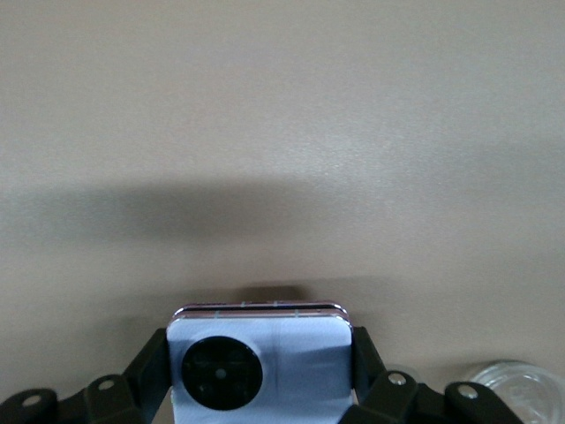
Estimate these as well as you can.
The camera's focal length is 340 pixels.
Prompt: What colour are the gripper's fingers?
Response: The gripper's fingers are black.

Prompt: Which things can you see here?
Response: A phone, black gripper fingers, a clear round object and a plain beige-grey surface.

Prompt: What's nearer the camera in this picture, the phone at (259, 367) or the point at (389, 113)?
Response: the phone at (259, 367)

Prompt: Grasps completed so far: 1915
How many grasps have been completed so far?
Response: 1915 grasps

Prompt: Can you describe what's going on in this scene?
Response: A black two-fingered gripper has a pale smartphone with a large round dark camera area between its fingers. Behind it is a plain beige-grey surface with soft shadows, and a clear, round object is partly visible in the lower right corner.

